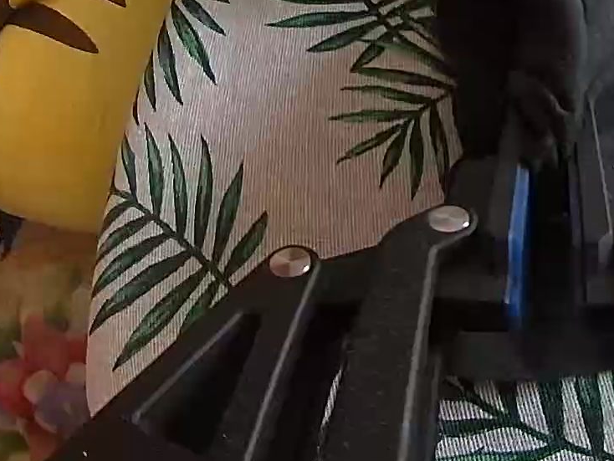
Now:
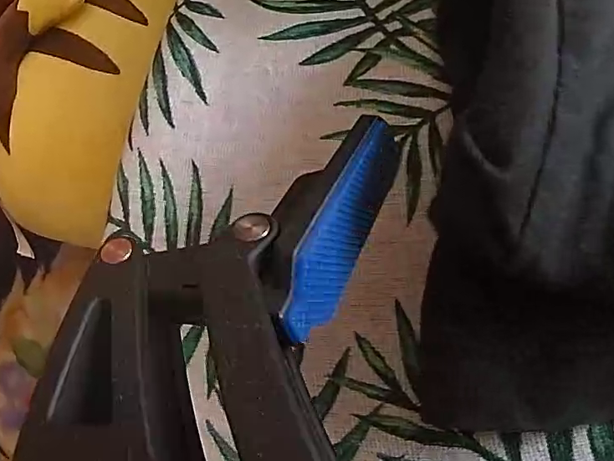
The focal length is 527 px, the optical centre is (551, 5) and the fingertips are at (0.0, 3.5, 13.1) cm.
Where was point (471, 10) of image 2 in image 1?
[479, 12]
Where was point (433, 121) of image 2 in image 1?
[434, 108]
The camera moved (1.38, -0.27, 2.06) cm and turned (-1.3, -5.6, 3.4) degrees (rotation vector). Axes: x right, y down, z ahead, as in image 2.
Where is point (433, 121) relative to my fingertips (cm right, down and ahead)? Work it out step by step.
Match in image 1: (434, 108)
Lens distortion: small
Corrected for the turn = (434, 108) rotated by (1.3, 5.6, -3.4) degrees = (493, 99)
Disparity in x = 493 − 433 = 60 px
Pixels from centre = 493 − 551 = -58 px
Depth = (focal length × move right − pixels from centre × move ahead) / disparity = (527 × 1.38 − (-58) × 2.06) / 60 = (727.26 − (-119.48)) / 60 = 846.74 / 60 = 14.1 cm
Right of the camera ≈ -3.3 cm
Down from the camera ≈ 3.2 cm
From the fingertips = (right, down, depth) − fingertips = (-3.3, 3.2, 14.1) − (0.0, 3.5, 13.1) = (-3.3, -0.3, 1.0) cm
If I closed now, would that point be between the fingertips? maybe
